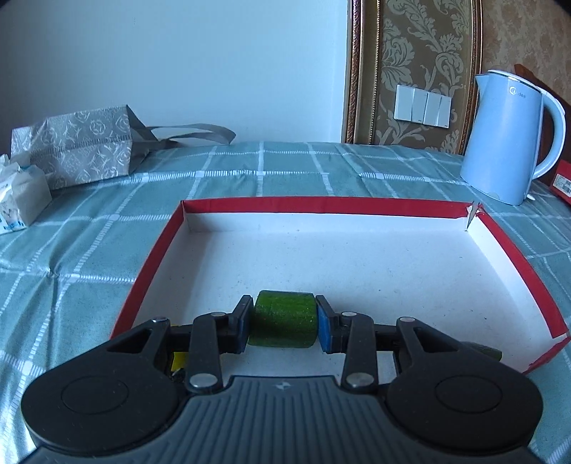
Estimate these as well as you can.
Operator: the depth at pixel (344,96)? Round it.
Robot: approximately 0.53 meters
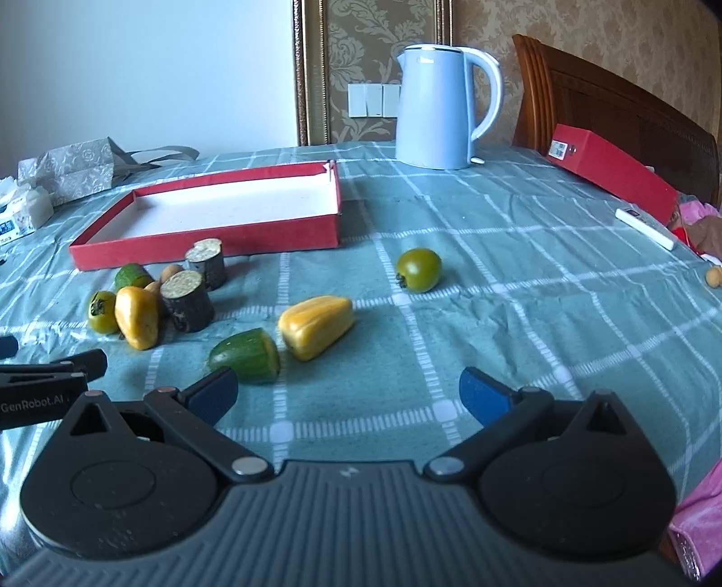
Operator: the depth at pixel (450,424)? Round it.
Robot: approximately 0.17 meters
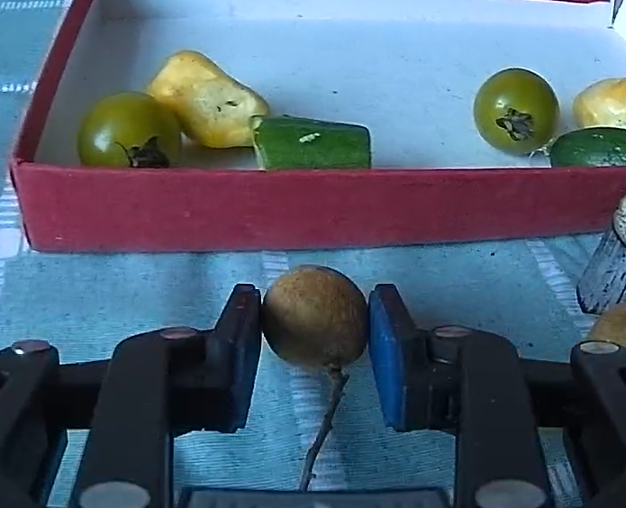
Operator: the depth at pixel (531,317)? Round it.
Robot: approximately 0.20 meters
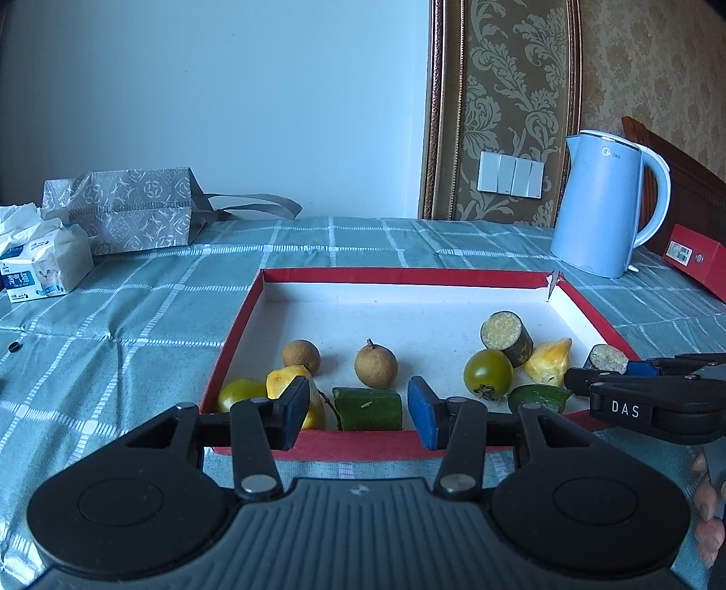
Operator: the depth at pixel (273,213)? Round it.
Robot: approximately 0.59 meters
